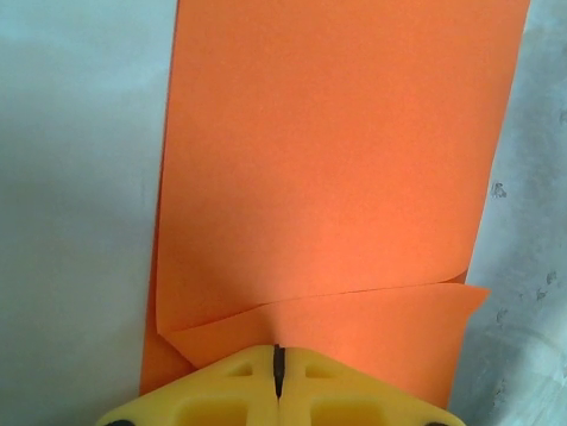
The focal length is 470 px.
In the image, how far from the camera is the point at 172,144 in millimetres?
71

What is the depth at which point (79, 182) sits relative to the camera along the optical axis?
6.3 centimetres

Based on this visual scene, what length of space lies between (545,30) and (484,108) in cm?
4.2

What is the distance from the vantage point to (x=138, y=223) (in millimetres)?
70

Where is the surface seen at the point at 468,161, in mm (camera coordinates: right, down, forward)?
(52, -15, 132)

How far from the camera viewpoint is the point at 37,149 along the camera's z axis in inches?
2.29

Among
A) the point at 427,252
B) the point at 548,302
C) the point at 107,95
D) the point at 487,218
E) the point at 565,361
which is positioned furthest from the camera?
the point at 565,361

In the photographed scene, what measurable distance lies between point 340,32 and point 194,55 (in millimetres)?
32

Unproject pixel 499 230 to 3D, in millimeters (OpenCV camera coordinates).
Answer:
(73, 6, 158)

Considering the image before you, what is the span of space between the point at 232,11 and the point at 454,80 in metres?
0.069

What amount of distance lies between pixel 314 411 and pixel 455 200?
0.082m

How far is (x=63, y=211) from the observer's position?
62 millimetres

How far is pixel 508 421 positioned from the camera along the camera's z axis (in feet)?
0.696

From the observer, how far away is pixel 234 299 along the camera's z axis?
8.6cm

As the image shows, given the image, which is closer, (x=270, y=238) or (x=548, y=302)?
(x=270, y=238)

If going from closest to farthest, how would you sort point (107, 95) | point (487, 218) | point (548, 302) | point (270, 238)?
point (107, 95) < point (270, 238) < point (487, 218) < point (548, 302)

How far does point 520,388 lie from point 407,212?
14.5 cm

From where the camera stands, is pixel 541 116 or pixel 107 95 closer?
pixel 107 95

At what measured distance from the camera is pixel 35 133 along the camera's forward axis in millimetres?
58

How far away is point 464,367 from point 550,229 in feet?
0.234

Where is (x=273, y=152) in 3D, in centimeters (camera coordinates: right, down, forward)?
(-0.2, -1.1, 8.4)

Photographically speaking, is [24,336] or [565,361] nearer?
[24,336]

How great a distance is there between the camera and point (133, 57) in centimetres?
6.4
